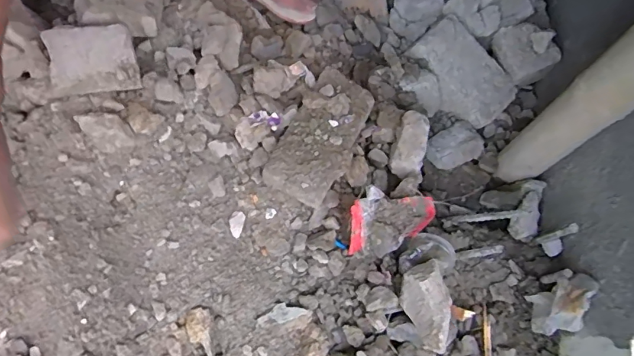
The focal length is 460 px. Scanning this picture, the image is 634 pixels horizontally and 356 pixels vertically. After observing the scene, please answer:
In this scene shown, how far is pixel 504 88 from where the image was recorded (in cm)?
84.5

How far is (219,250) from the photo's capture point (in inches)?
26.90

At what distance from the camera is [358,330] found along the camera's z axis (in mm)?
666

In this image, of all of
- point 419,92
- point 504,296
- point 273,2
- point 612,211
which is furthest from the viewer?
point 273,2

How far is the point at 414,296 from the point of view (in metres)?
0.610

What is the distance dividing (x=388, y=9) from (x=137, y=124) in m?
0.534

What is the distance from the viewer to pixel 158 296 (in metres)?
0.656

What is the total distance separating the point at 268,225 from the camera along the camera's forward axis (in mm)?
707

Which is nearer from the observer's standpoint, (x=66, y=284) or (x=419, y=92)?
(x=66, y=284)

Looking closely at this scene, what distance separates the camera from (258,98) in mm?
717

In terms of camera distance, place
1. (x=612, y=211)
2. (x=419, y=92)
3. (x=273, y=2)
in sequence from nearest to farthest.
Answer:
1. (x=612, y=211)
2. (x=419, y=92)
3. (x=273, y=2)

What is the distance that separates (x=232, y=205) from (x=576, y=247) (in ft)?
1.645

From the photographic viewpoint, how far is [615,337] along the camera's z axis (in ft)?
1.745

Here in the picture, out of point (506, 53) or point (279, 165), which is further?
point (506, 53)

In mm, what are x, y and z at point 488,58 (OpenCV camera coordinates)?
(311, -217, 840)

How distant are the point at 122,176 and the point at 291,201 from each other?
272mm

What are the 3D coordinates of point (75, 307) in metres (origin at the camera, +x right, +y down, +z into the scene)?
(-0.320, 0.172, 0.609)

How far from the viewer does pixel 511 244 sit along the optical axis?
742 mm

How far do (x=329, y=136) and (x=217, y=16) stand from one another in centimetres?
28.6

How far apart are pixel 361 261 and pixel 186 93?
0.390 m

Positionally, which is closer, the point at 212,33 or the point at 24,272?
the point at 24,272

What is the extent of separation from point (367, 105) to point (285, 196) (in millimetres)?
193

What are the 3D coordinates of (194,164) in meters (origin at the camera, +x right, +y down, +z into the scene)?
(-0.199, -0.022, 0.746)
